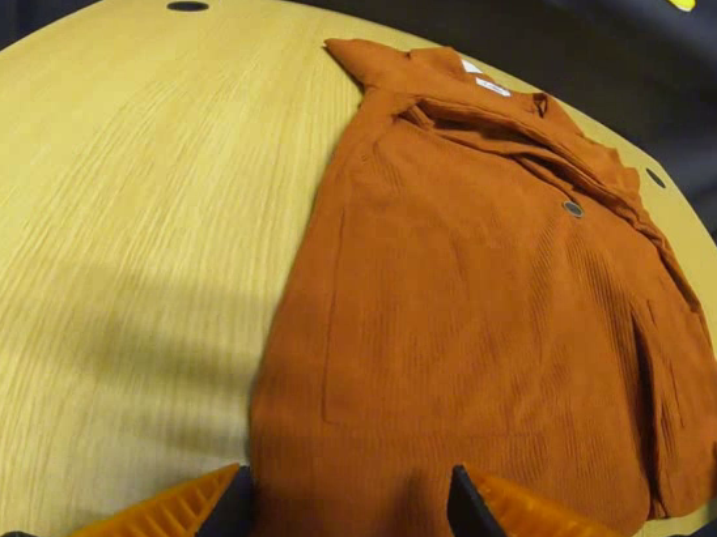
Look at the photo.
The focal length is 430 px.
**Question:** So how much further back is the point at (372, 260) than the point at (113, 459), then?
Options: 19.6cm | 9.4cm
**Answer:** 9.4cm

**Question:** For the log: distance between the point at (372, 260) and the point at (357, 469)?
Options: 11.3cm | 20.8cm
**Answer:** 11.3cm

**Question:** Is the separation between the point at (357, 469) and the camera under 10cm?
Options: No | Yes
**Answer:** No

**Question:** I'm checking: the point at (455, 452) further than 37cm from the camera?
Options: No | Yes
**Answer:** No

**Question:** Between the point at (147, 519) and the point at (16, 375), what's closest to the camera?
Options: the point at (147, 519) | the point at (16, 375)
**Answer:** the point at (147, 519)

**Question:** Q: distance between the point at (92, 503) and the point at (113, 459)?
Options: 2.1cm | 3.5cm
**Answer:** 2.1cm

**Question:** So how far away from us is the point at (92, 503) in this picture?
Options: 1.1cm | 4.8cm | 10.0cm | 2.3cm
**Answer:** 10.0cm

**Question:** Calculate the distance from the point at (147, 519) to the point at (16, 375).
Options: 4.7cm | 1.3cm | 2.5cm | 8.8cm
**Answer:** 8.8cm

